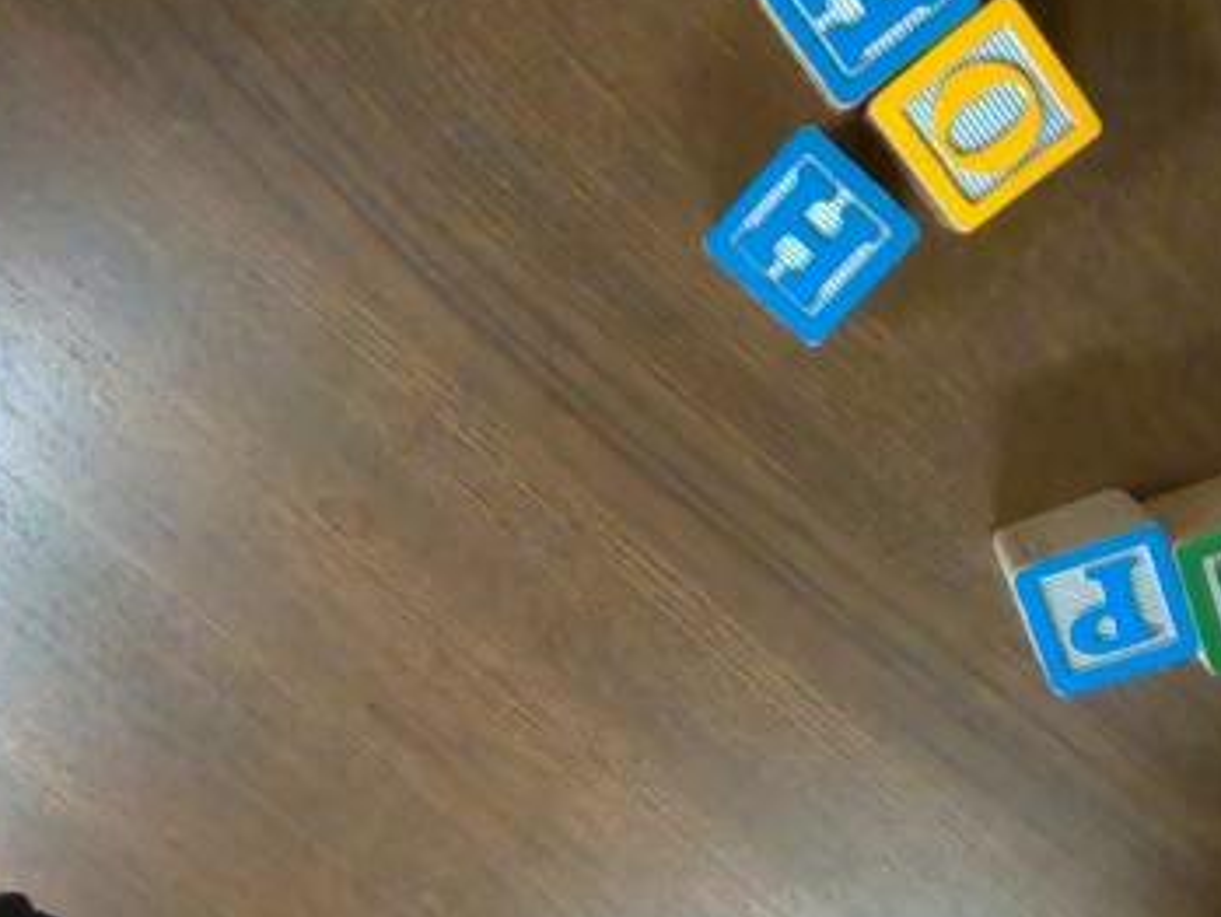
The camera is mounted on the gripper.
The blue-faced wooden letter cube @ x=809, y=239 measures 3.0 centimeters across.
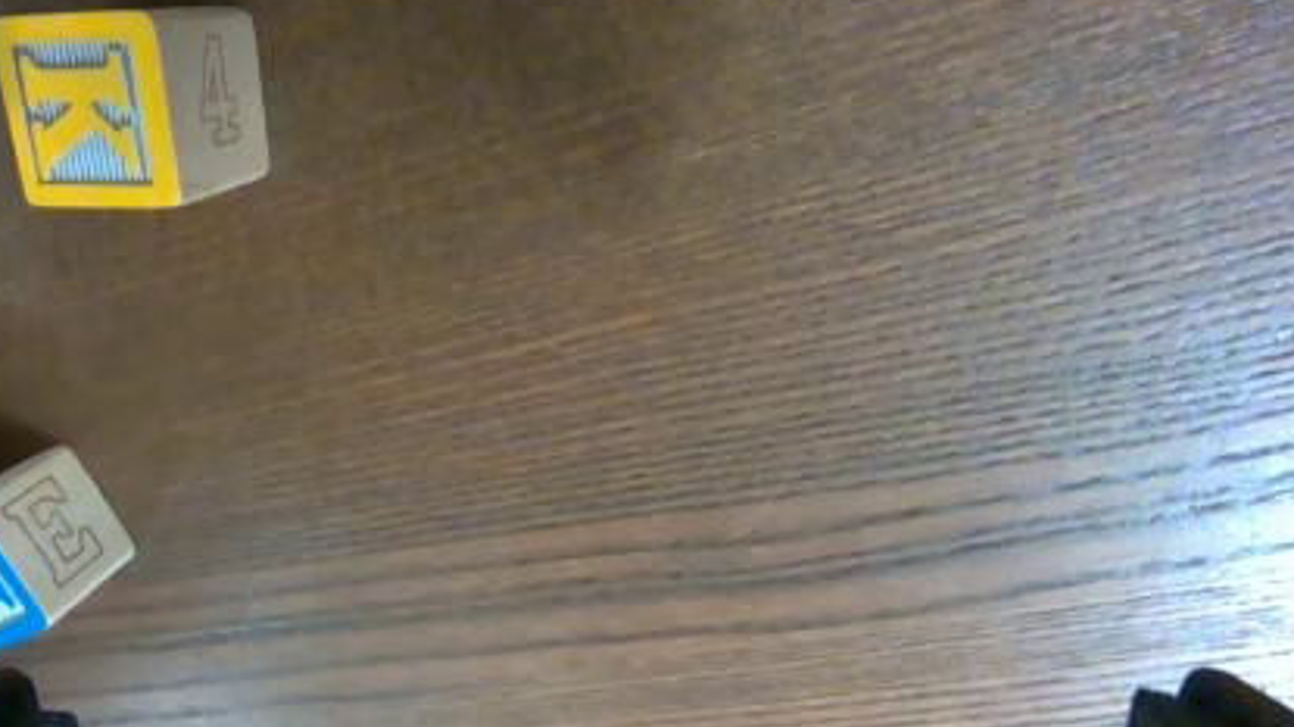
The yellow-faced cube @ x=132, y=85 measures 4.0 centimeters across.
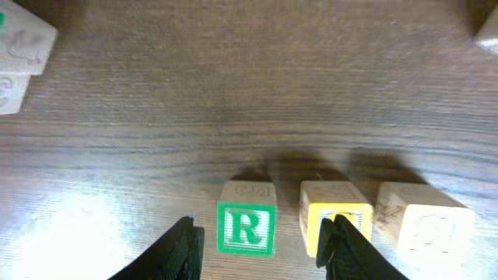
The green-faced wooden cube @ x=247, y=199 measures 2.9 centimeters across.
